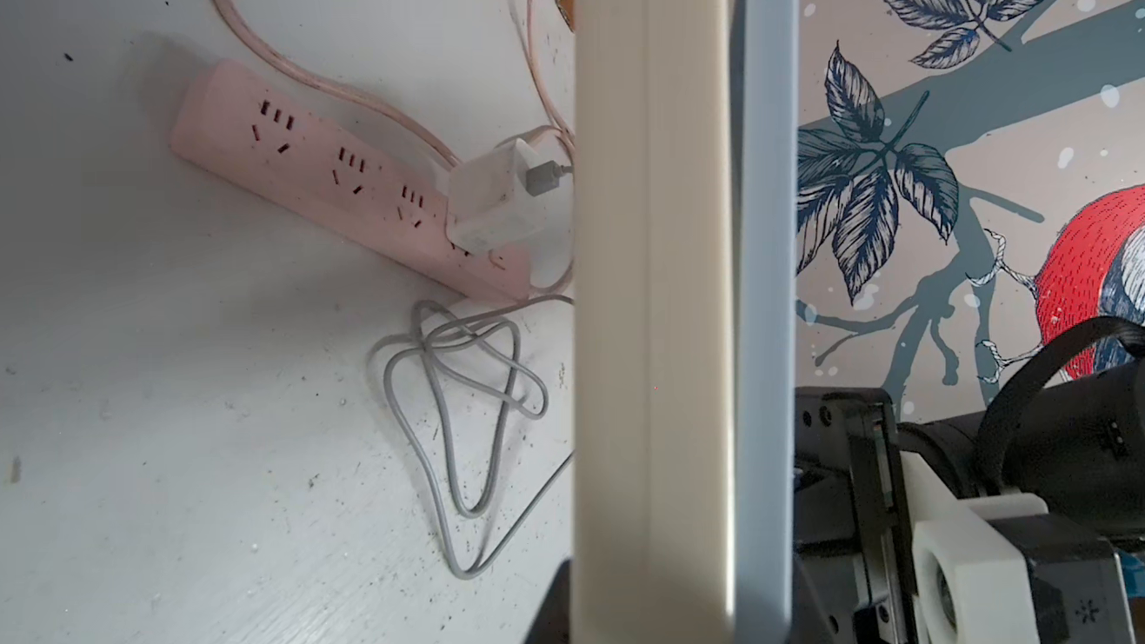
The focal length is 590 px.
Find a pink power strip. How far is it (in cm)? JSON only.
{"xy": [244, 129], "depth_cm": 27.2}
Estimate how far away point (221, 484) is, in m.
0.256
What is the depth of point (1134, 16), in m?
0.662
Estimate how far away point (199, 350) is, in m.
0.260
